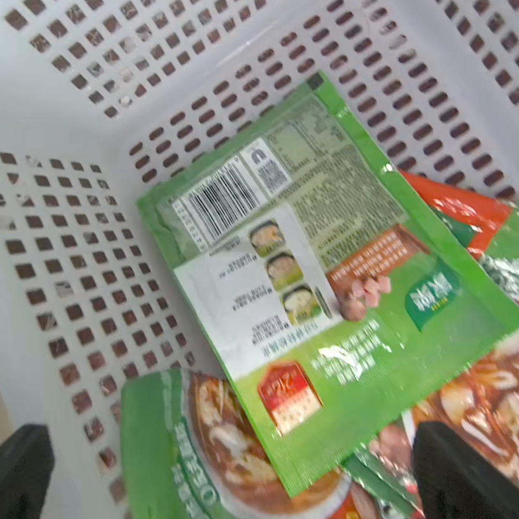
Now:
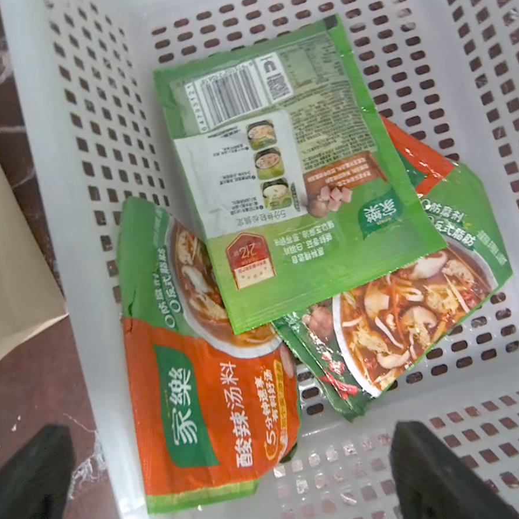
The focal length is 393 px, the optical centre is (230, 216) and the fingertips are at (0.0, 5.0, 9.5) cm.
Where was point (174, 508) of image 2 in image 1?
out of view
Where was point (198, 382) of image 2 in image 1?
out of view
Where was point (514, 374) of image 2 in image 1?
out of view
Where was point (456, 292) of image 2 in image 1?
out of view
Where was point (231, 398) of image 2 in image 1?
out of view
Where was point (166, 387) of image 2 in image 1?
out of view
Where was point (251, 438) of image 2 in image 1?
out of view
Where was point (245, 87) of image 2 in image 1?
[237, 188]
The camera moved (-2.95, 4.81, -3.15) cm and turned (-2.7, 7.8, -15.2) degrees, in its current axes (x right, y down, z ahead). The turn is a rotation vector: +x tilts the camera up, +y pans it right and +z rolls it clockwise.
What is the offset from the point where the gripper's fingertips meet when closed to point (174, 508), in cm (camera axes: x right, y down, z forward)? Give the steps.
Match in image 1: out of view, so can't triangulate
Estimated depth ≈ 14.2 cm
Right of the camera ≈ -2.0 cm
Down from the camera ≈ 9.9 cm
Offset = (right, down, depth) - fingertips = (-2.0, 9.9, 14.2) - (0.0, 5.0, 9.5) = (-2.0, 4.9, 4.7) cm
Between the fingers? no
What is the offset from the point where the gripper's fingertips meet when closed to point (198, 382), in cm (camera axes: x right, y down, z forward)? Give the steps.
Match in image 1: out of view, so can't triangulate
Estimated depth ≈ 17.8 cm
Right of the camera ≈ -1.5 cm
Down from the camera ≈ 7.1 cm
Offset = (right, down, depth) - fingertips = (-1.5, 7.1, 17.8) - (0.0, 5.0, 9.5) = (-1.5, 2.1, 8.3) cm
Between the fingers? no
